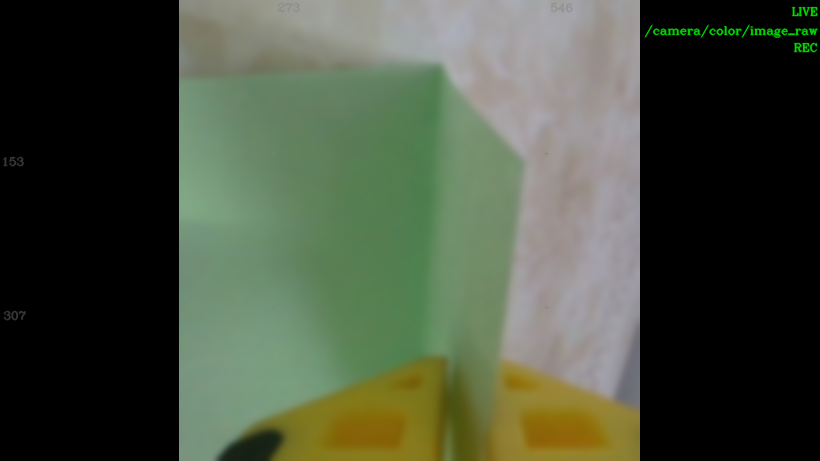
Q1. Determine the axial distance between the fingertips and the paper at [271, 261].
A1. 2.3 centimeters

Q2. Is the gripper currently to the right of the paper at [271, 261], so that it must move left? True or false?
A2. true

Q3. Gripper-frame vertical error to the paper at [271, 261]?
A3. 1.2 centimeters up

